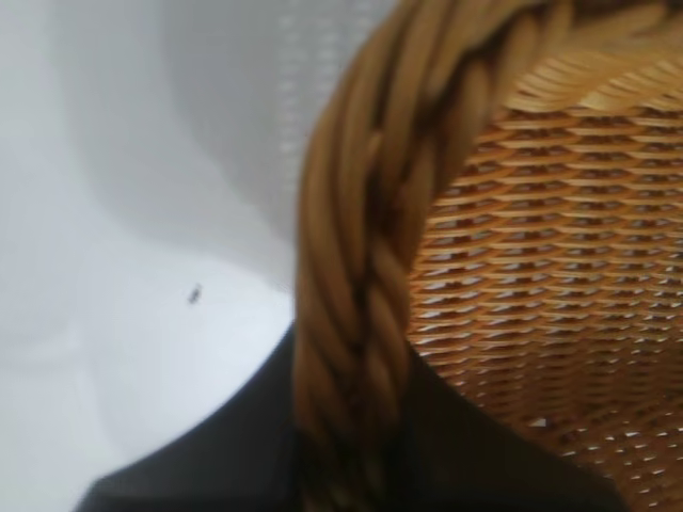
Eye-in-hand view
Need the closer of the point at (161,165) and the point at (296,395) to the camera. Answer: Should be the point at (296,395).
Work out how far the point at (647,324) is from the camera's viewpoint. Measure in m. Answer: Its depth is about 0.168 m.
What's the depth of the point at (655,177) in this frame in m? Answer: The point at (655,177) sits about 0.149 m away.
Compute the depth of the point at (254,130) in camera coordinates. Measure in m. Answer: 0.199 m.
